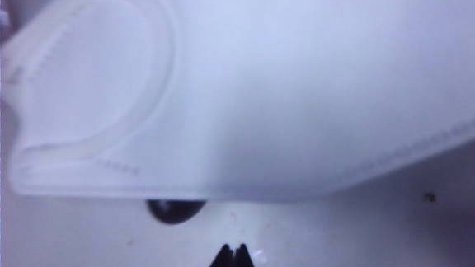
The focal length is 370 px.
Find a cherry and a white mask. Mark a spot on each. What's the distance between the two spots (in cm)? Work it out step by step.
Cherry: pixel (175, 209), depth ~ 11.0 cm
White mask: pixel (272, 63), depth ~ 11.7 cm
Gap across the image ~ 5.2 cm
Depth gap = 11.7 - 11.0 = 0.7 cm
Total distance = sqrt(gap across the image**2 + depth gap**2) = sqrt(5.2**2 + 0.7**2) = 5.2 cm
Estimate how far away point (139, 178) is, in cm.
13.1
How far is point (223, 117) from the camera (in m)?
0.123
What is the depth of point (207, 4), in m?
0.118
